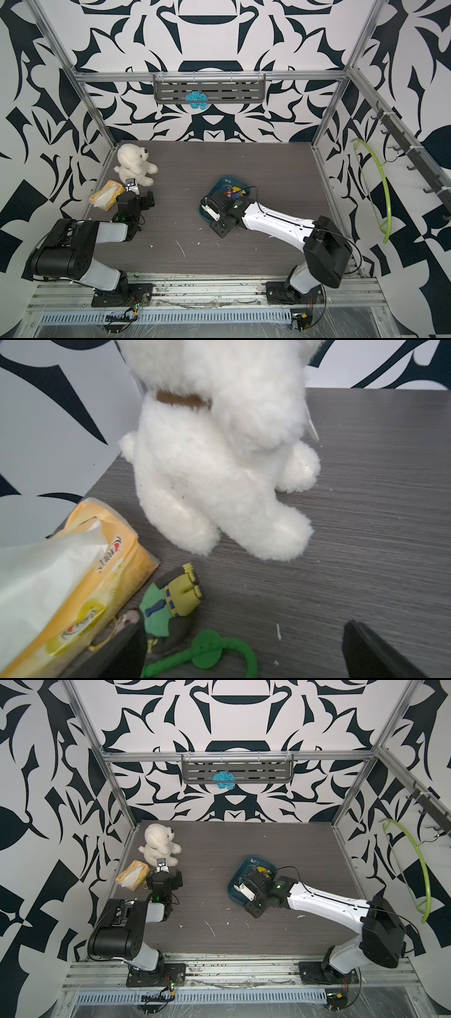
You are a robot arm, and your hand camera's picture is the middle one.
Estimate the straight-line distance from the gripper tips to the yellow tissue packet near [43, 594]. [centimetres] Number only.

14.1

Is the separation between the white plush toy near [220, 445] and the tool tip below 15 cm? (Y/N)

Y

